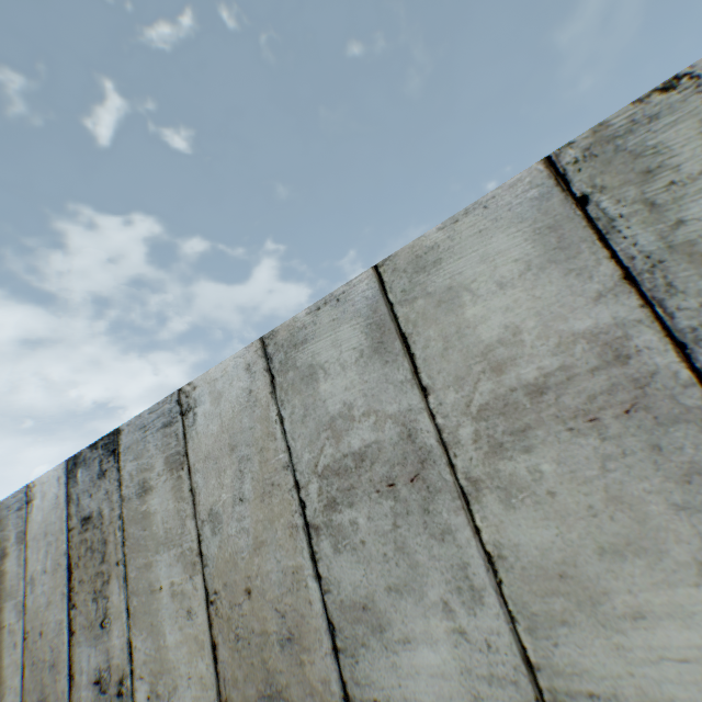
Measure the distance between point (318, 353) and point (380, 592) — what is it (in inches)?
64.8

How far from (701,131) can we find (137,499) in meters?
5.15

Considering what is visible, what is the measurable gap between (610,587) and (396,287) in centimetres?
197

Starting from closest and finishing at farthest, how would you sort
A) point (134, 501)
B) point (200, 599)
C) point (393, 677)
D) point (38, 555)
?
1. point (393, 677)
2. point (200, 599)
3. point (134, 501)
4. point (38, 555)

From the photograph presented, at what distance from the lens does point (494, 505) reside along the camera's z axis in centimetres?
194

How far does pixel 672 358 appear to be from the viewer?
5.41ft

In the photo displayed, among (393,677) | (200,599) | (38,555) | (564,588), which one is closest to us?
(564,588)

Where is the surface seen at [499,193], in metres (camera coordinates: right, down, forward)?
(0.93, -0.99, 2.20)

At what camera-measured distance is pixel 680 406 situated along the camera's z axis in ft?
5.27

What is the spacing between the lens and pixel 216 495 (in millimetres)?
3084

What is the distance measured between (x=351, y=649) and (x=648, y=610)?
1658 millimetres

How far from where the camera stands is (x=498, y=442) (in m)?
1.98

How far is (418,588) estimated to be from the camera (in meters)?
2.08

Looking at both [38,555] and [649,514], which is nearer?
[649,514]

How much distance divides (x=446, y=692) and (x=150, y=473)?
317cm

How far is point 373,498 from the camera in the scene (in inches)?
91.1

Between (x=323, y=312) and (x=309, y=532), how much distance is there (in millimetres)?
1638

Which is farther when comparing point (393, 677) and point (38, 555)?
point (38, 555)

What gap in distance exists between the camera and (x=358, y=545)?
2.32m

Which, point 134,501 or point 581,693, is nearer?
point 581,693

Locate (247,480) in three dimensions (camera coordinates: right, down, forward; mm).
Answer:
(-863, 1082, 2922)

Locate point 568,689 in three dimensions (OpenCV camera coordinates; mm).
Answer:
(1027, 1596, 1655)

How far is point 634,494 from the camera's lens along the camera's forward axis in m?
1.64
